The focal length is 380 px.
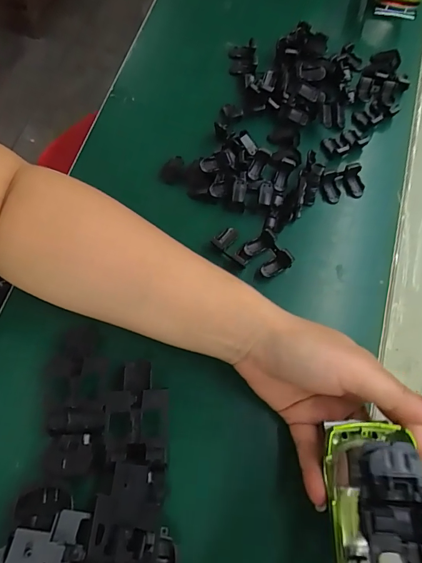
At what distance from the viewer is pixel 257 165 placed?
1.146ft

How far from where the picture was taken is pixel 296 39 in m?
0.38

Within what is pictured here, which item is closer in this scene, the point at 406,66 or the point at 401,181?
the point at 401,181

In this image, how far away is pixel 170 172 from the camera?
350mm

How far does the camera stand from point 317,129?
1.175 ft

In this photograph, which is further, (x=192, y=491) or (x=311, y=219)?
(x=311, y=219)

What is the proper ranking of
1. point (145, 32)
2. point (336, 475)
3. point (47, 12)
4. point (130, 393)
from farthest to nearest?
point (47, 12) → point (145, 32) → point (130, 393) → point (336, 475)

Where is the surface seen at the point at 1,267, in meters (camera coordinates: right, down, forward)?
(-0.154, -0.010, 0.280)

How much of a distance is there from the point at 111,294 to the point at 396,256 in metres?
0.23

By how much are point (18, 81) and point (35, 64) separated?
0.10 metres

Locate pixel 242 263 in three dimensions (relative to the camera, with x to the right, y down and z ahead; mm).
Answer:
(26, -15, 315)

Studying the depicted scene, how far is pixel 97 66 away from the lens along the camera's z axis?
1.40m

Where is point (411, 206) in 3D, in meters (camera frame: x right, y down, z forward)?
(0.177, -0.066, 0.337)

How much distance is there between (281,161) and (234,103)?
0.08 meters

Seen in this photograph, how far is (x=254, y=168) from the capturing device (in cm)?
34.6

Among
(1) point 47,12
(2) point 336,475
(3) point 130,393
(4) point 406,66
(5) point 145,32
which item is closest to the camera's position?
(2) point 336,475

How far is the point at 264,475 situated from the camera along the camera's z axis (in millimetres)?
277

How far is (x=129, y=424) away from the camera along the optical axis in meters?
0.27

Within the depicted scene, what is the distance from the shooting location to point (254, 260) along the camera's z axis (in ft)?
1.04

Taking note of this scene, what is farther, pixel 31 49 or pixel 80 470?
pixel 31 49

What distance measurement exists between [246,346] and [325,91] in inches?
10.53

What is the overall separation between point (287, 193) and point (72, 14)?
60.16 inches

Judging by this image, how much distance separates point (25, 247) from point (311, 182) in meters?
0.22
